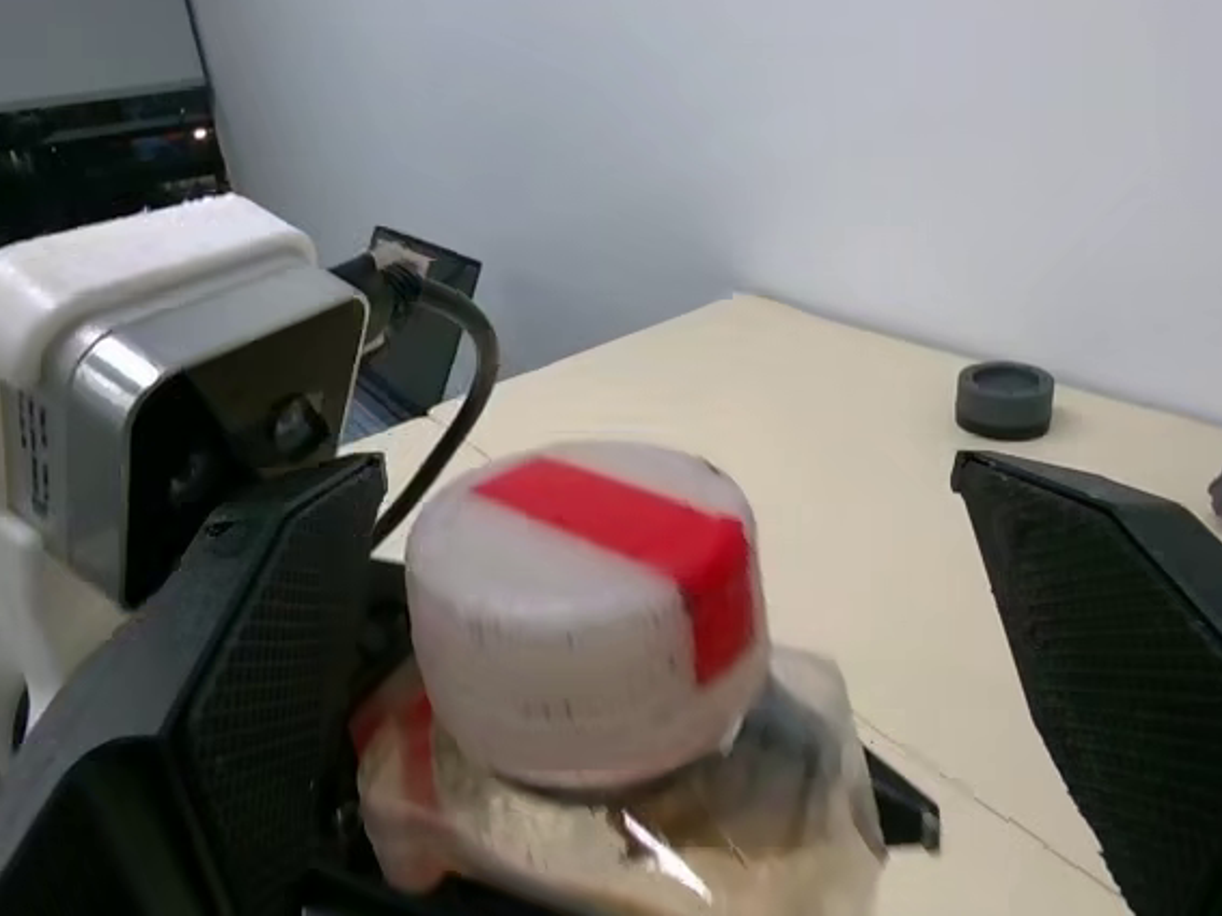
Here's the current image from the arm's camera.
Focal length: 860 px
Operator: how wide would u say the white cap is
Use mm. Reply in plain English.
Robot: Somewhere near 39 millimeters.
Operator: Please determine how far apart the white cap at <587, 587> and the red strip at <692, 548> are. Use mm. Reply in plain English.
Robot: Roughly 12 millimeters in a straight line.
